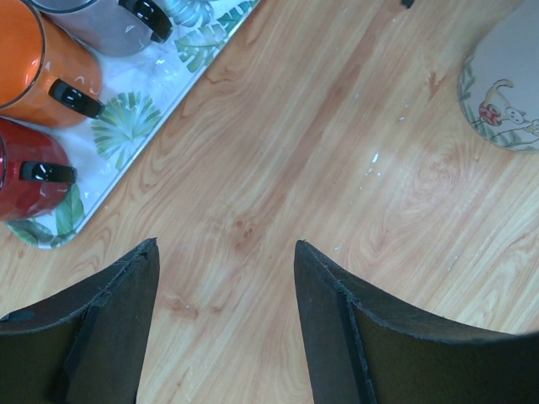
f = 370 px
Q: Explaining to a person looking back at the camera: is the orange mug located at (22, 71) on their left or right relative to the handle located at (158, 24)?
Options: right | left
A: right
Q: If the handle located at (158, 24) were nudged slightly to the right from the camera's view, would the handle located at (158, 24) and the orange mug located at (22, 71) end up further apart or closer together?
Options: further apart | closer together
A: further apart
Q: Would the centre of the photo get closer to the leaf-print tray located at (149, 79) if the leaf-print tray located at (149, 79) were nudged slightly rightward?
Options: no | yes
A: yes
